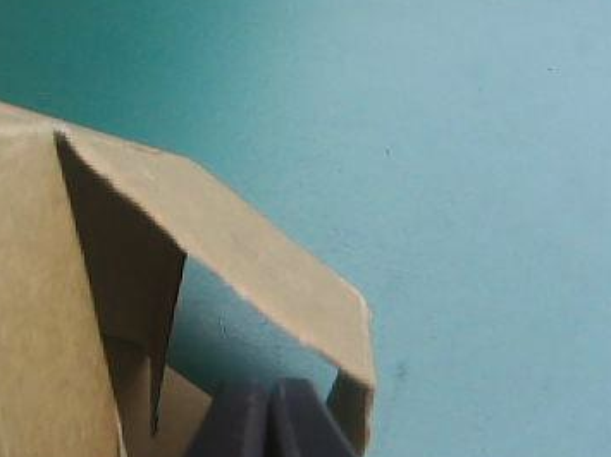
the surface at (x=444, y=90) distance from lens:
0.562 metres.
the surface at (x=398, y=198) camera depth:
0.505 metres.
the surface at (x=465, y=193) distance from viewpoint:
0.514 metres.
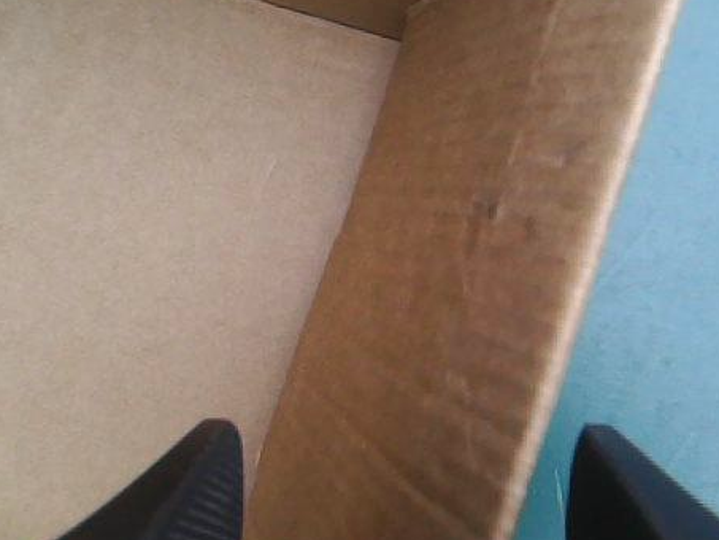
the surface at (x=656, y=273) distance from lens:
0.203 metres.
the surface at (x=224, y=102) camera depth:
0.223 metres.
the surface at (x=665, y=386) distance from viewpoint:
0.199 metres.
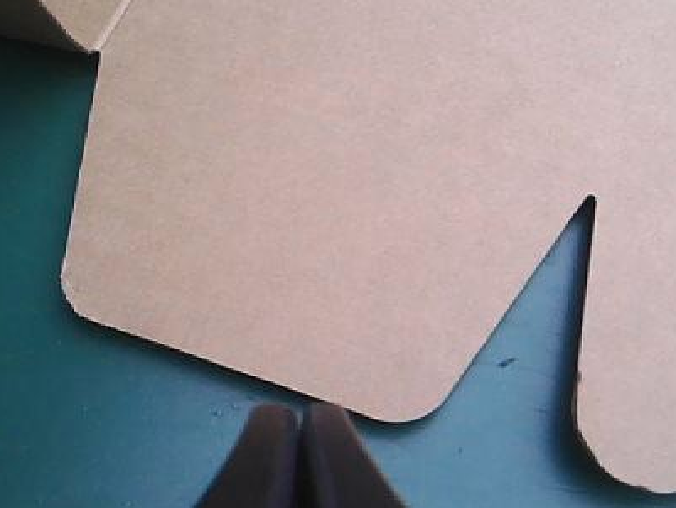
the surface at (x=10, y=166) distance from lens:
0.285 metres.
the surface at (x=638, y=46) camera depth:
0.321 metres.
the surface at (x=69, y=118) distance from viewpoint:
0.296 metres.
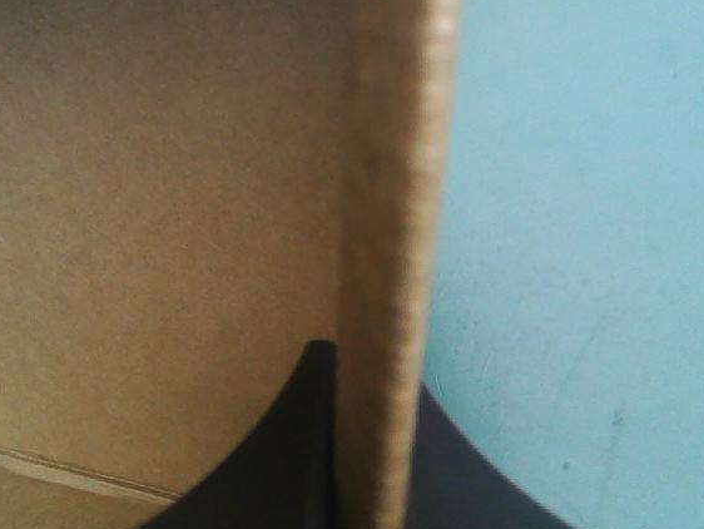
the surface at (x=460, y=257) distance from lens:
0.374 metres.
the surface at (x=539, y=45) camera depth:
0.406 metres.
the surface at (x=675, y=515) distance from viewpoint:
0.329 metres.
